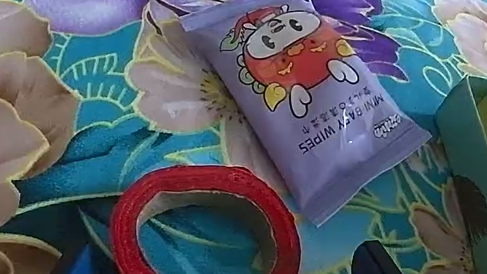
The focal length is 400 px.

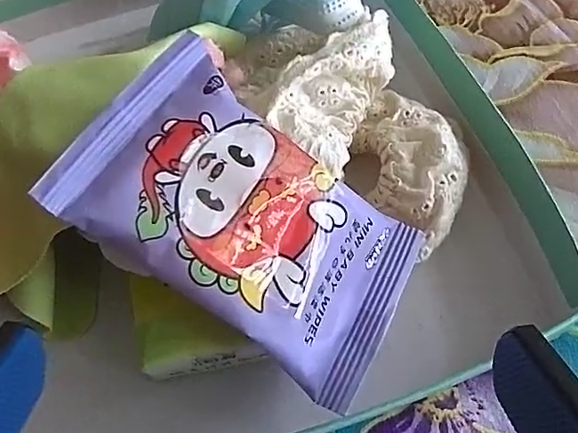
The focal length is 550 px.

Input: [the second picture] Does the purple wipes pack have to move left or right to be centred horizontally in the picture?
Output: Right
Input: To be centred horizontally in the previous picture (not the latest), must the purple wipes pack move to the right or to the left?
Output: Left
